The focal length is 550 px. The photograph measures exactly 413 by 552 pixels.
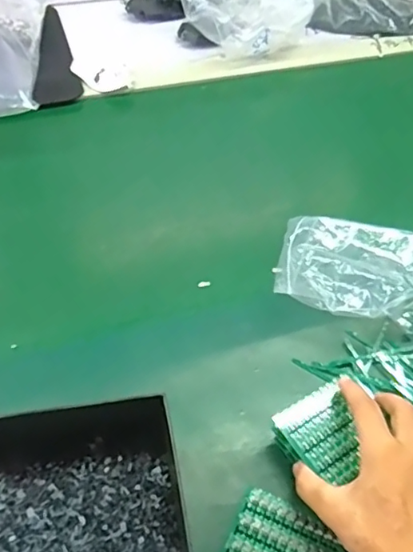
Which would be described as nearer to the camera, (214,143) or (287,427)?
(287,427)

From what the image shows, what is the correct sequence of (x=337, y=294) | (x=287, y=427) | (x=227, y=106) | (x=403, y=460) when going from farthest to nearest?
(x=227, y=106), (x=337, y=294), (x=287, y=427), (x=403, y=460)

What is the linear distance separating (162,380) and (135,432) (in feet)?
0.256

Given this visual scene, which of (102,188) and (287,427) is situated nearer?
(287,427)

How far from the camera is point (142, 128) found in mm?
802

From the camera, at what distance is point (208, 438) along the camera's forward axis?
0.461 m

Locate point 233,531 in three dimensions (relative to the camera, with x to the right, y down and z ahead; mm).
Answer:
(20, 189, 408)

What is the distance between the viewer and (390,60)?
0.920 metres

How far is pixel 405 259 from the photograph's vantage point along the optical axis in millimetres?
558

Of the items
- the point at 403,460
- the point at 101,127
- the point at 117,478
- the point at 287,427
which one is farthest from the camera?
the point at 101,127

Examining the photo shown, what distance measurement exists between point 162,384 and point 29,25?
0.625m

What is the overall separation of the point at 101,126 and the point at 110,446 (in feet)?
1.616

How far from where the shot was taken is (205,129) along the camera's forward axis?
859 millimetres

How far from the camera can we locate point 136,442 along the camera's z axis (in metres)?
0.419

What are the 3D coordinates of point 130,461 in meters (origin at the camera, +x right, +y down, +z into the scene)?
(-0.056, 0.137, 0.408)

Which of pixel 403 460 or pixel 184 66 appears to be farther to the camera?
pixel 184 66

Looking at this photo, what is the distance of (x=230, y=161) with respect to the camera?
0.904 m

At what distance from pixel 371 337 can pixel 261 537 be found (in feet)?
0.703

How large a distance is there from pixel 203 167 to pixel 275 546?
0.614 meters

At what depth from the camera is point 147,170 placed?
833mm

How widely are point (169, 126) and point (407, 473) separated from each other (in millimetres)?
613

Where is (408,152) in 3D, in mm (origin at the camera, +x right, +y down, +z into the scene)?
(370, -226, 1009)

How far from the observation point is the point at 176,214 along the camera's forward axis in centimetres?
89.4
